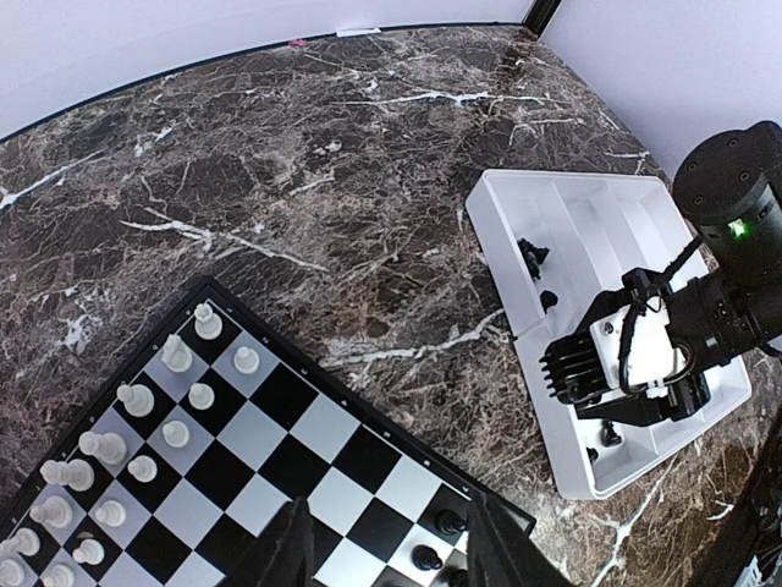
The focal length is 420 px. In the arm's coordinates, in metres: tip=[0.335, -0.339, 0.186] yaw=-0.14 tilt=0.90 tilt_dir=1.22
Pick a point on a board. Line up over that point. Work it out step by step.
Board: at (286, 433)
Going straight down, the gripper lands at: (322, 499)
Error right in the image ≈ -0.023 m
Error up in the image ≈ 0.039 m
Image right, in the arm's axes = (cos(yaw), sin(yaw)) = (cos(-0.14), sin(-0.14)) = (0.990, -0.140)
Image up, in the arm's axes = (-sin(yaw), cos(yaw)) = (0.140, 0.990)
Move = error right × image right + error up × image up = -0.023 × (0.990, -0.140) + 0.039 × (0.140, 0.990) = (-0.017, 0.042) m
Target = tip + move = (0.335, -0.339) + (-0.017, 0.042) = (0.318, -0.297) m
Distance to move = √((-0.017)² + 0.042²) = 0.045 m
Lined up before moving (within 0.02 m)? 0.045 ≥ 0.02, so no
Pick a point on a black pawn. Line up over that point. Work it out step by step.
Black pawn: at (428, 559)
Going straight down, the gripper lands at: (322, 499)
Error right in the image ≈ 0.064 m
Error up in the image ≈ -0.039 m
Image right, in the arm's axes = (cos(yaw), sin(yaw)) = (cos(-0.14), sin(-0.14)) = (0.990, -0.140)
Image up, in the arm's axes = (-sin(yaw), cos(yaw)) = (0.140, 0.990)
Move = error right × image right + error up × image up = 0.064 × (0.990, -0.140) + (-0.039) × (0.140, 0.990) = (0.058, -0.048) m
Target = tip + move = (0.335, -0.339) + (0.058, -0.048) = (0.393, -0.387) m
Distance to move = √(0.058² + (-0.048)²) = 0.075 m
Lined up before moving (within 0.02 m)? 0.075 ≥ 0.02, so no
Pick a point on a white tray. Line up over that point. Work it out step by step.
White tray: at (604, 225)
Going straight down, the gripper lands at: (322, 499)
Error right in the image ≈ 0.279 m
Error up in the image ≈ 0.246 m
Image right, in the arm's axes = (cos(yaw), sin(yaw)) = (cos(-0.14), sin(-0.14)) = (0.990, -0.140)
Image up, in the arm's axes = (-sin(yaw), cos(yaw)) = (0.140, 0.990)
Move = error right × image right + error up × image up = 0.279 × (0.990, -0.140) + 0.246 × (0.140, 0.990) = (0.311, 0.204) m
Target = tip + move = (0.335, -0.339) + (0.311, 0.204) = (0.646, -0.135) m
Distance to move = √(0.311² + 0.204²) = 0.372 m
Lined up before moving (within 0.02 m)? 0.372 ≥ 0.02, so no
